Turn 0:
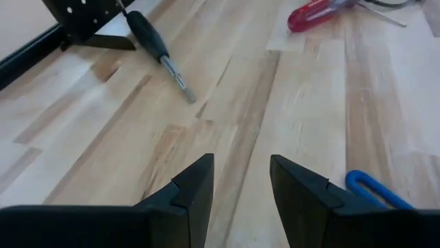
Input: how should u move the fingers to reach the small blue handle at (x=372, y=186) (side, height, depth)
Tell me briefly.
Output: Go 3.6 in to the right, 1.4 in down and 1.2 in forward.
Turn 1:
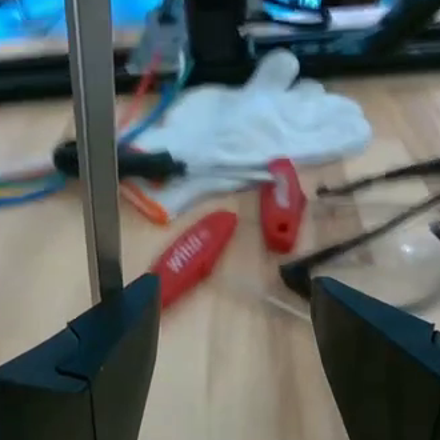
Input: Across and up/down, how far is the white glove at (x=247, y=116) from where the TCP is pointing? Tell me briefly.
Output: Translate 1.0 in to the right and 0.8 in up.
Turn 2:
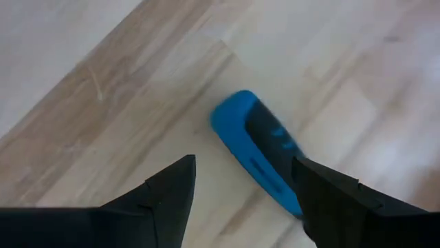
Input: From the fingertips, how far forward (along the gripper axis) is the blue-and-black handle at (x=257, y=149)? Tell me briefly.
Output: 0.4 in more.
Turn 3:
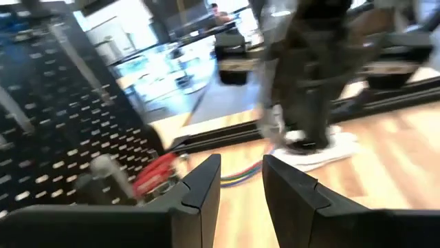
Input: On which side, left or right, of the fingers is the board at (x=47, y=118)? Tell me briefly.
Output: Looks like left.
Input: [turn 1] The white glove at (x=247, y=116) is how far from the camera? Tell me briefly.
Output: Roughly 12.4 in.
